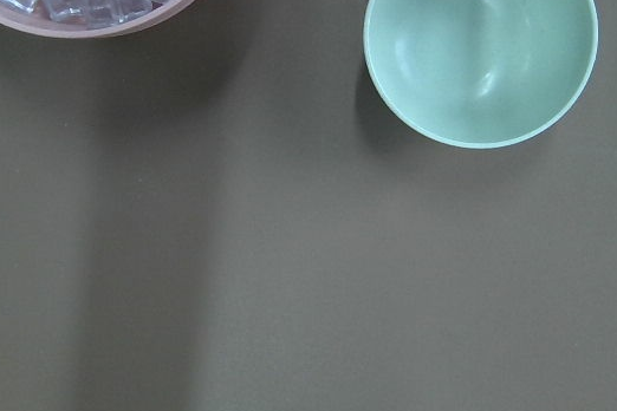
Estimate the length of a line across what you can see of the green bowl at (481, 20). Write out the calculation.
Physical span ≈ 13.7 cm
Opposite edges: (364, 34), (597, 34)
Span in pixels = 597 − 364 = 233 px
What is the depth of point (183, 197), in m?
0.39
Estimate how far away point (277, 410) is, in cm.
38.6
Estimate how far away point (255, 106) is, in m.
0.39
